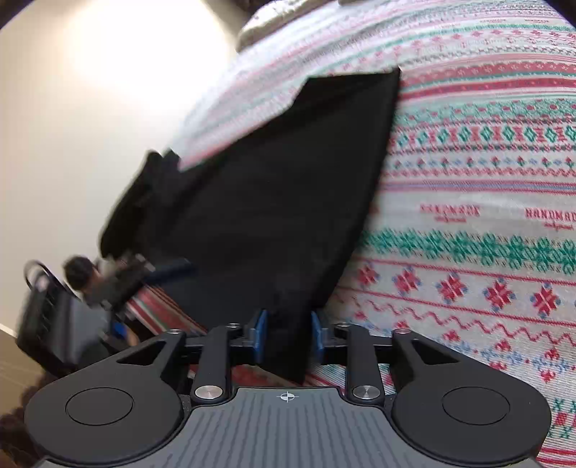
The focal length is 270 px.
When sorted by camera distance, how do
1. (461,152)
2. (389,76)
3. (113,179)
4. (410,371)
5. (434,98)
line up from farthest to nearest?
(113,179)
(389,76)
(434,98)
(461,152)
(410,371)

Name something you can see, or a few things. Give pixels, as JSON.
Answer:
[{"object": "pants", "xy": [288, 202]}]

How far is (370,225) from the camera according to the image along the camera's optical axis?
17.5 centimetres

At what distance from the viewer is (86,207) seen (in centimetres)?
108.9

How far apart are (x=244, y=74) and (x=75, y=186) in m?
1.051

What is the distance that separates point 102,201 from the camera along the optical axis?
3.774 ft

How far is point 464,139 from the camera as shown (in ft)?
0.489

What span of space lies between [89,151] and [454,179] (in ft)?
5.137

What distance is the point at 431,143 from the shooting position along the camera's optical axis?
0.550ft

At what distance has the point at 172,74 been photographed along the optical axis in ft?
4.382

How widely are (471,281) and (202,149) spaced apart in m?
0.560

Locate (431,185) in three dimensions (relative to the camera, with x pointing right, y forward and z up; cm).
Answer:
(9.2, 15.5, 4.2)

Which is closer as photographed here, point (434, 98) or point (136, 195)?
point (434, 98)

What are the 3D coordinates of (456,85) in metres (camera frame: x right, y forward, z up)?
(0.148, 0.172, 0.145)

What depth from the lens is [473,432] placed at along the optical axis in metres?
0.035

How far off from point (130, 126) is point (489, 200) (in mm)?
1646

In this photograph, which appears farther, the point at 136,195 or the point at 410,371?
the point at 136,195

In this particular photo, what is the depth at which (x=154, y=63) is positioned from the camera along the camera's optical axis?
4.041 ft
